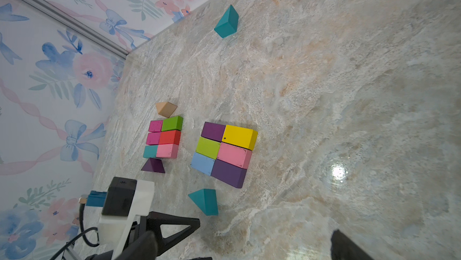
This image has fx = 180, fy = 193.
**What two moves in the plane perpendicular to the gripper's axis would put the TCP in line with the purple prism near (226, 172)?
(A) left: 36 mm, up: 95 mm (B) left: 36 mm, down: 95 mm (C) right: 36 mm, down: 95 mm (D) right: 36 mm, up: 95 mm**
B

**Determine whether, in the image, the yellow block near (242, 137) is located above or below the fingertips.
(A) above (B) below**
A

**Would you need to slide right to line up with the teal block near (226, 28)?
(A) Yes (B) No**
B

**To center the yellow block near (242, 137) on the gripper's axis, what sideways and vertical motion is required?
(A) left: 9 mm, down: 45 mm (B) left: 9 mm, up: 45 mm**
A

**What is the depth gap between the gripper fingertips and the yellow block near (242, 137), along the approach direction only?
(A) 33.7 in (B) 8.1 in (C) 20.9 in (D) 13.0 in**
B

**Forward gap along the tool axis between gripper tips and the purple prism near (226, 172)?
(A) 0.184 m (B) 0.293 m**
A

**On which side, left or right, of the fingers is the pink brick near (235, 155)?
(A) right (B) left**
B

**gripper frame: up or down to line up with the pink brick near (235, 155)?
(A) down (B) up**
A

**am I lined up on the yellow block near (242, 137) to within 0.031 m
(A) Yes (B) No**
B

